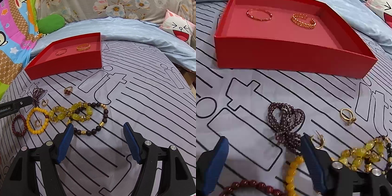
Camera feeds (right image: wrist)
As for point column 224, row 191 and the red tray at column 287, row 58, the farther away is the red tray at column 287, row 58.
The camera is separated from point column 196, row 42 by 17.7 centimeters.
The scene depth at point column 326, row 41 is 28.1 centimeters.
Between point column 282, row 69 and point column 330, row 43, the lens is nearest to point column 282, row 69.
Relative to the camera, point column 332, row 7 sits at a depth of 37.2 centimeters.
Seen from the camera, point column 217, row 160 lies at a depth of 7.7 centimeters.
Point column 196, row 42 and the red tray at column 287, row 58 sit about 14.8 centimeters from each other.
